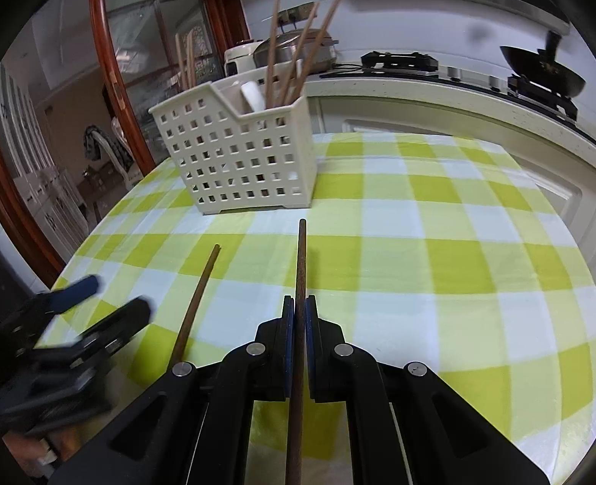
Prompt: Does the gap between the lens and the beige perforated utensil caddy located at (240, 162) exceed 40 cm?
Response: no

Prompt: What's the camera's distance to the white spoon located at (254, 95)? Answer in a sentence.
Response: The range from the camera to the white spoon located at (254, 95) is 21 cm.

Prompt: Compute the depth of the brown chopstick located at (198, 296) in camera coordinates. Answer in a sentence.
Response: The distance between the lens and the brown chopstick located at (198, 296) is 18 cm.

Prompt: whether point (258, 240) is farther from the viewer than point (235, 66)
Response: no

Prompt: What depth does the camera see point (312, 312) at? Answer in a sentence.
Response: Measured from the camera, point (312, 312) is 11 cm away.

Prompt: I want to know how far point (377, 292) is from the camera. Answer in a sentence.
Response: The scene depth at point (377, 292) is 16 cm.

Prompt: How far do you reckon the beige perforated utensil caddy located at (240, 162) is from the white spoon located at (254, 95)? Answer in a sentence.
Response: The straight-line distance between the beige perforated utensil caddy located at (240, 162) and the white spoon located at (254, 95) is 8 cm.

